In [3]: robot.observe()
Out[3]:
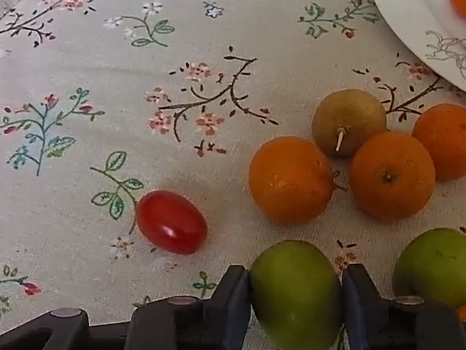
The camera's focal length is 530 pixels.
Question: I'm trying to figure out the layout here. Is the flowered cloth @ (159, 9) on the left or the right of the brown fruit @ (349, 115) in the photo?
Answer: left

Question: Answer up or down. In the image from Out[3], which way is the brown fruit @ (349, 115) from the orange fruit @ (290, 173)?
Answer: up

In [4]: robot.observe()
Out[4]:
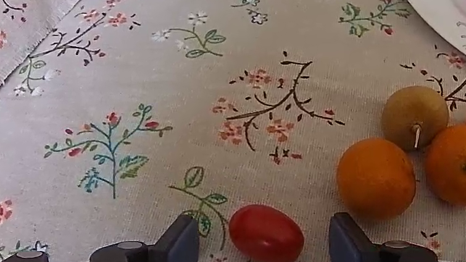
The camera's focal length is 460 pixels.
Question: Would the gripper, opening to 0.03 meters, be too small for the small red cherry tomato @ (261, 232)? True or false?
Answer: false

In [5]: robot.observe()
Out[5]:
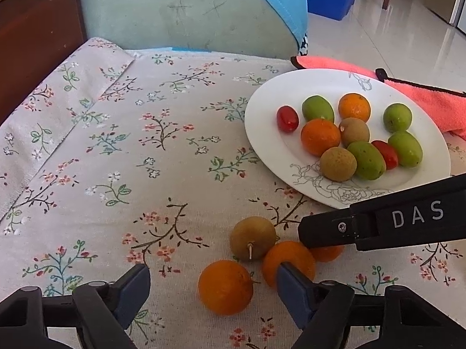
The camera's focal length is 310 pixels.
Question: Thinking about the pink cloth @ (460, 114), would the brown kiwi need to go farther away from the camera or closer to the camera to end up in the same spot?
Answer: farther

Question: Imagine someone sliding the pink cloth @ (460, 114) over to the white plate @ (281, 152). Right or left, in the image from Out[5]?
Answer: left

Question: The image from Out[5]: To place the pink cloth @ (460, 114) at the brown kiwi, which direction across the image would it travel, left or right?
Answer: left

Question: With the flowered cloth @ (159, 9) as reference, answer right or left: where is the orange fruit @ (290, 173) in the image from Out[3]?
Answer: right

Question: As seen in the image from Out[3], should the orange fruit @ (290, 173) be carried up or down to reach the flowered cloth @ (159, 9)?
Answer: up

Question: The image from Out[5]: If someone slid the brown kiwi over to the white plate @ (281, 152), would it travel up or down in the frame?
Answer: up

